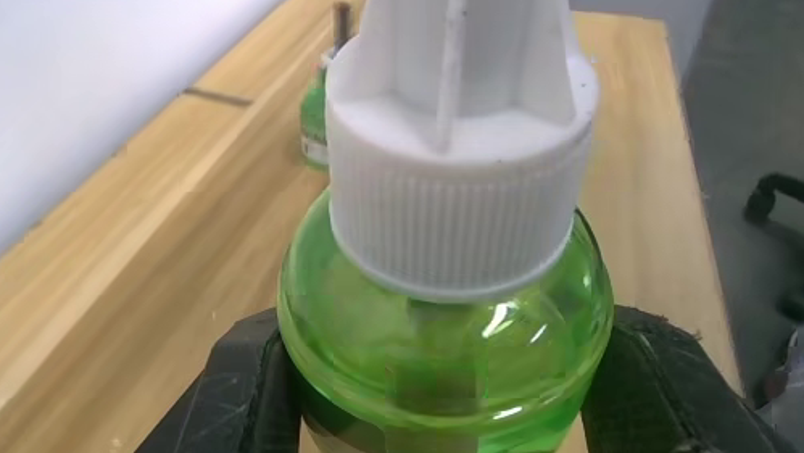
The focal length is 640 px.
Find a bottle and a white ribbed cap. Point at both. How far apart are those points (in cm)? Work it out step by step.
Bottle: at (447, 305), depth ≈ 6.7 cm
White ribbed cap: at (466, 92), depth ≈ 5.8 cm
Offset across the image ≈ 2.0 cm
Depth offset = 6.7 - 5.8 = 0.9 cm
Total distance = √(offset across the image² + depth offset²) = √(2.0² + 0.9²) = 2.2 cm
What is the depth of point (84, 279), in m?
0.260
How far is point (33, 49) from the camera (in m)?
0.289
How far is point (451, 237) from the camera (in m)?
0.060
